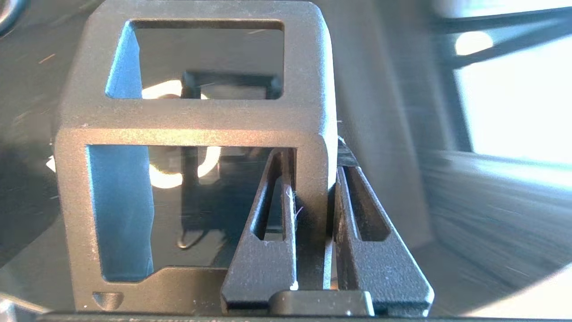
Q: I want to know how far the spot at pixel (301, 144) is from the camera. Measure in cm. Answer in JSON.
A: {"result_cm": 8.8}
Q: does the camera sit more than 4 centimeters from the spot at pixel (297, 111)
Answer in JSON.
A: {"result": true}
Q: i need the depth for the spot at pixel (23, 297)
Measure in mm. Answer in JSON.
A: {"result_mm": 180}
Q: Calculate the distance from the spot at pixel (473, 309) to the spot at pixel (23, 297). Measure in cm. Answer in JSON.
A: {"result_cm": 31.4}
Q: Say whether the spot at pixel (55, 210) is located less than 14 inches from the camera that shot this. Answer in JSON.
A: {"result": true}
